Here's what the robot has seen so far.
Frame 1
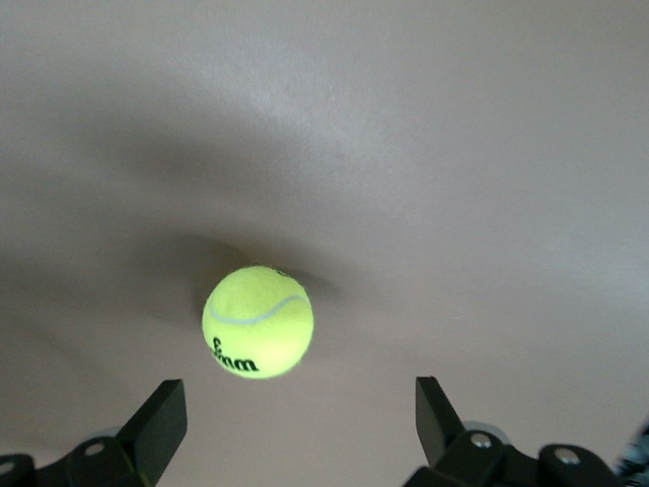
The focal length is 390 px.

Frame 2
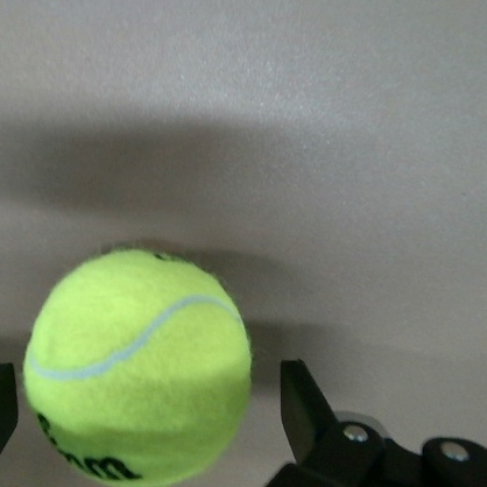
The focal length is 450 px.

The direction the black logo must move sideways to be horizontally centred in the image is right.
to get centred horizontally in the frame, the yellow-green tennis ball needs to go right.
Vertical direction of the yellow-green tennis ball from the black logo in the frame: up
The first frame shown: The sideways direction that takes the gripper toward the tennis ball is left.
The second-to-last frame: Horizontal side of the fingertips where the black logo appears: left
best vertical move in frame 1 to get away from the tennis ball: down
